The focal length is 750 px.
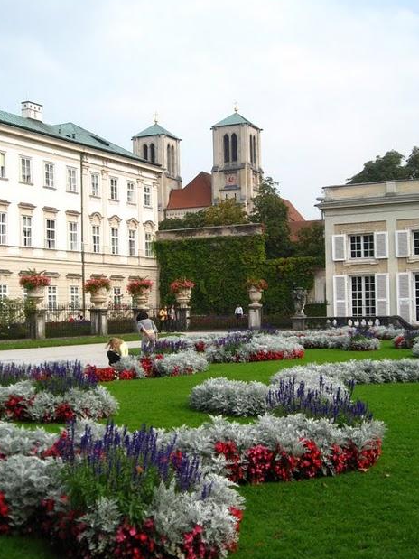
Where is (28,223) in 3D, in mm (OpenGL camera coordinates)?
(-10832, 3349, -45136)

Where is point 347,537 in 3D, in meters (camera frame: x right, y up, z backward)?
(0.98, -1.83, -5.36)

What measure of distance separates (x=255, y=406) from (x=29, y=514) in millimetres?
5143

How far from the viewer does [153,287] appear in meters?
53.5

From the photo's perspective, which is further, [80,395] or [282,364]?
[282,364]

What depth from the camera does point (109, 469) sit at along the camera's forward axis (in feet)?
16.4

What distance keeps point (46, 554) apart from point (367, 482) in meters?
3.07

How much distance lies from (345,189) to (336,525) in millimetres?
39151

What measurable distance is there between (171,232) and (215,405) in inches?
1665

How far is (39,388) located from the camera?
1018 centimetres

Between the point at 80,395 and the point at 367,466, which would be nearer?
the point at 367,466

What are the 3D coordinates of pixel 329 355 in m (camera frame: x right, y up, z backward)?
(3.26, -2.06, -20.53)

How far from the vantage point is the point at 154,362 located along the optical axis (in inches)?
627

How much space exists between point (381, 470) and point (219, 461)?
1.81 meters

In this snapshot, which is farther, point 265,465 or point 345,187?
point 345,187

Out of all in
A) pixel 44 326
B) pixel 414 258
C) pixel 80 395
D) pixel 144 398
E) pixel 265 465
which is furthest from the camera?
pixel 414 258

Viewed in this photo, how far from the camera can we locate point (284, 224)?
6112 centimetres

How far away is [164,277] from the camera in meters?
52.1

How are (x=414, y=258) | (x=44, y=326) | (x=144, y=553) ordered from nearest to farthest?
(x=144, y=553) → (x=44, y=326) → (x=414, y=258)

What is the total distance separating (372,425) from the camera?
7413 millimetres

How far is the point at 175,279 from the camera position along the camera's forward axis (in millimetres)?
51065

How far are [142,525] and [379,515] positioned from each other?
2.11 meters

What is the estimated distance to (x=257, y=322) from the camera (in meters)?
38.7
